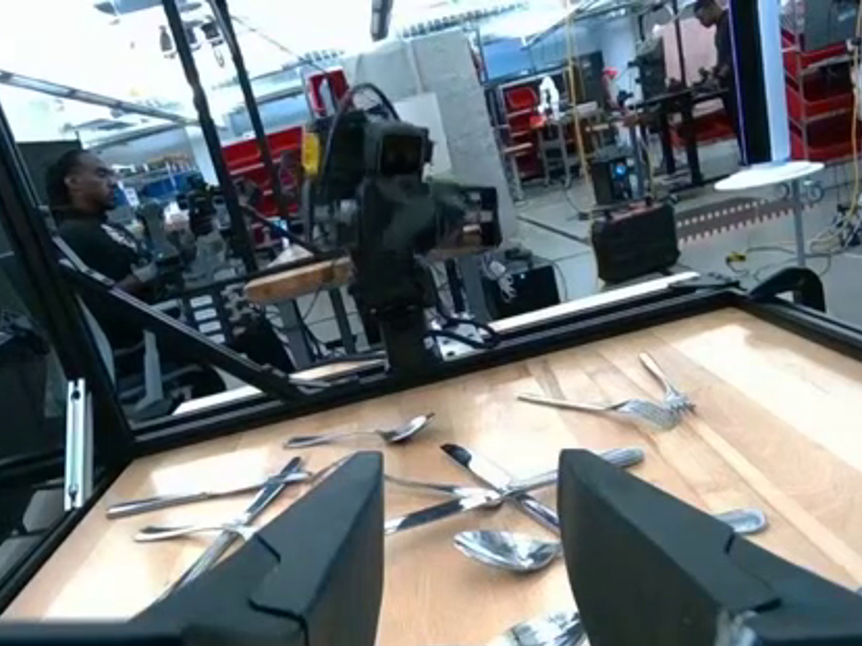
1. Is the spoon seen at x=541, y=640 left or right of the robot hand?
To center on the spoon seen at x=541, y=640, the arm must translate right.
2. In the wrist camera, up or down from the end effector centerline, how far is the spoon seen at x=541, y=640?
The up/down move of the end effector in its own frame that lines it up with the spoon seen at x=541, y=640 is 17.6 cm down.
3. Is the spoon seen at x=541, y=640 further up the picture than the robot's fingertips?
No.
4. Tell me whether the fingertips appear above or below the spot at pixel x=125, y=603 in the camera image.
In the camera image, the fingertips are above the spot at pixel x=125, y=603.
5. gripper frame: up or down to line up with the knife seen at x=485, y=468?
In the tool frame, the vertical direction toward the knife seen at x=485, y=468 is down.
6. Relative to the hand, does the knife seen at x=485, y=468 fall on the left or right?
In this image, the knife seen at x=485, y=468 sits on the gripper's right.
